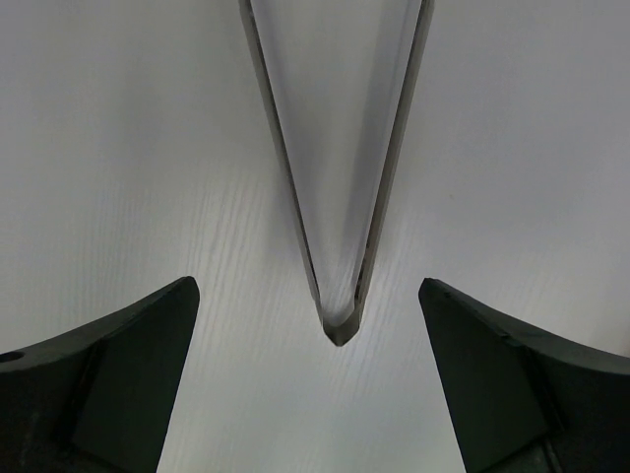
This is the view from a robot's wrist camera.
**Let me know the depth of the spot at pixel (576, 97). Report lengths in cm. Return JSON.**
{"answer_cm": 21.5}

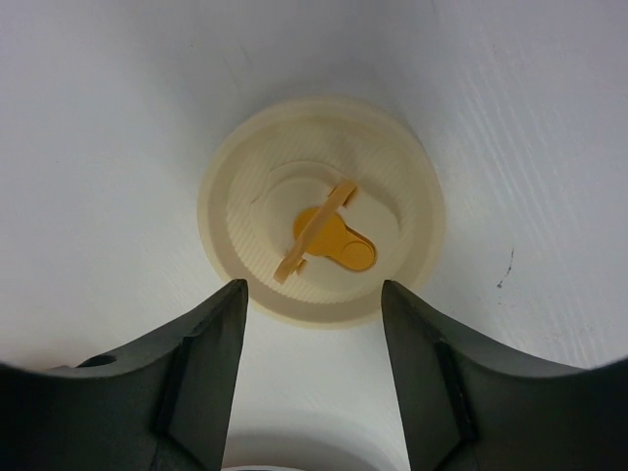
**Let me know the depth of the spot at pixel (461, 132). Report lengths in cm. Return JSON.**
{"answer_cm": 16.9}

